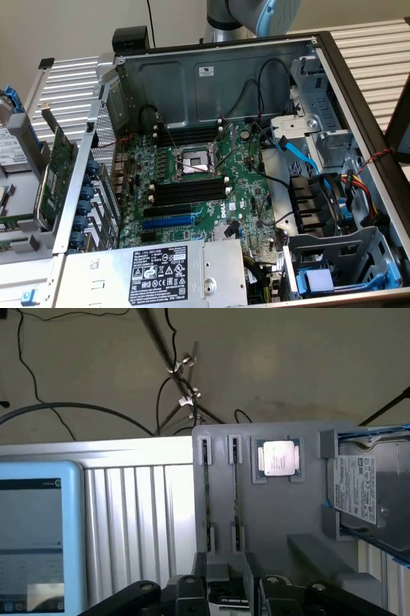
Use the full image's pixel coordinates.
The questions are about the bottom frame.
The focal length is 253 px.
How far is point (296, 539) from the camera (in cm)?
30.2
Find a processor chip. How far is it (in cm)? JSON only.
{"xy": [278, 460], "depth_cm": 30.6}
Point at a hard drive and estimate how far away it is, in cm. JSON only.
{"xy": [368, 494], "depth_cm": 23.0}
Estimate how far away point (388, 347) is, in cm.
114.0
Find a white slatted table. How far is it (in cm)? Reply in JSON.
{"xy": [141, 513], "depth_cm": 33.2}
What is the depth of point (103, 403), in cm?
116.0
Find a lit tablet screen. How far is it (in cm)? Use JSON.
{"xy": [32, 532], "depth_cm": 30.5}
